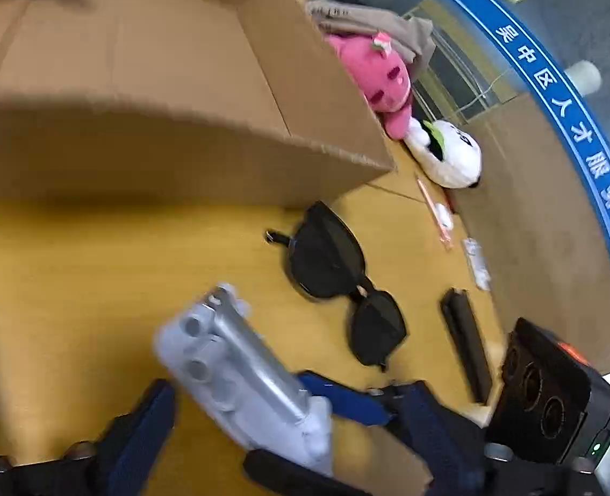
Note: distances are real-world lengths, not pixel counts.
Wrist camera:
point (87,355) ↔ point (35,378) distance ... 2.7 centimetres
real distance point (301,66) to point (241,166) ... 19.6 centimetres
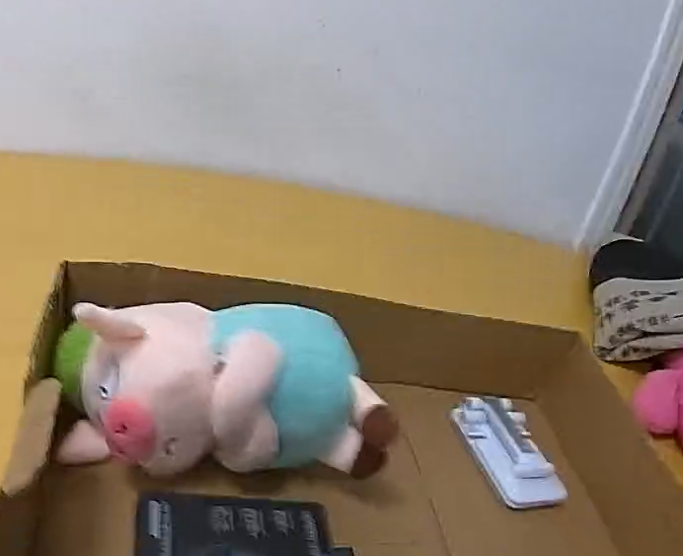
point (79,251) ↔ point (572,425) distance ... 51.4 centimetres
real distance point (163,453) to point (477,244) ... 74.2 centimetres
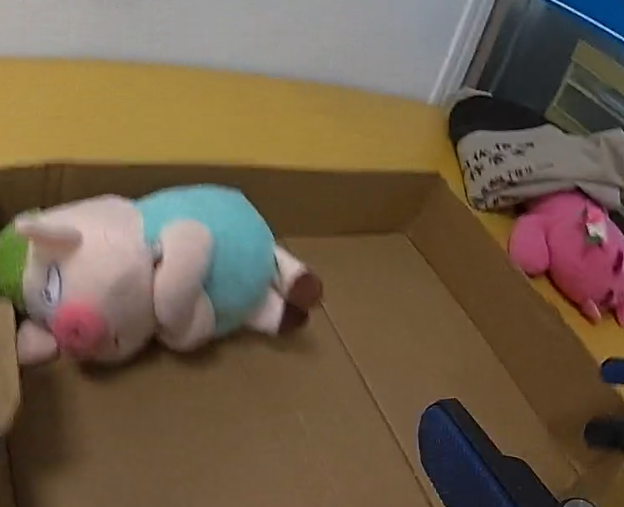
point (573,52) ↔ point (415,379) distance ... 90.1 centimetres
real distance point (284,5) to point (28,67) ... 44.6 centimetres
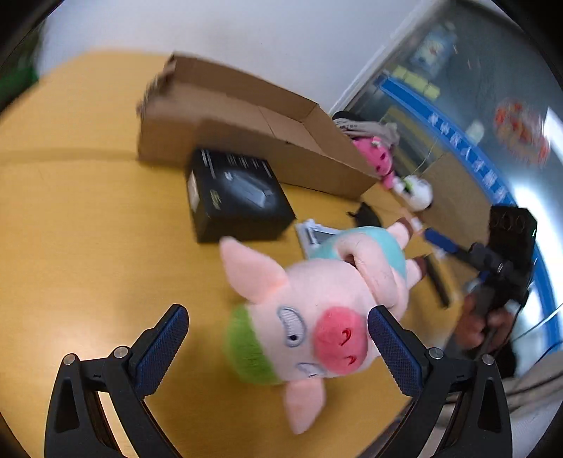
point (359,98) ↔ point (226,195) distance ... 128.5 centimetres
real distance point (379,87) to point (160,122) ... 133.0 centimetres
